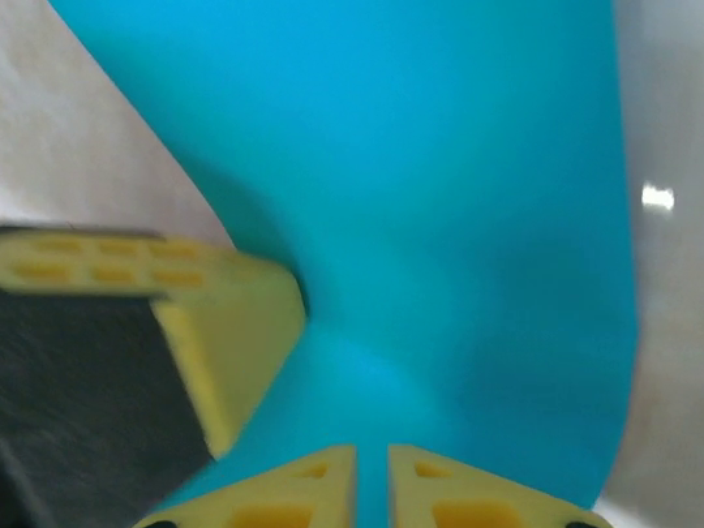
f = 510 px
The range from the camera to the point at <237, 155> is thirteen centimetres.
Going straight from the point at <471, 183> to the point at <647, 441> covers five centimetres.
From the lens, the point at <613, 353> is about eight centimetres away.
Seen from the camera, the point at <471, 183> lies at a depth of nine centimetres.
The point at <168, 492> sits nine centimetres from the camera.
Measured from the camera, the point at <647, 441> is eight centimetres away.
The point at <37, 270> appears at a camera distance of nine centimetres.
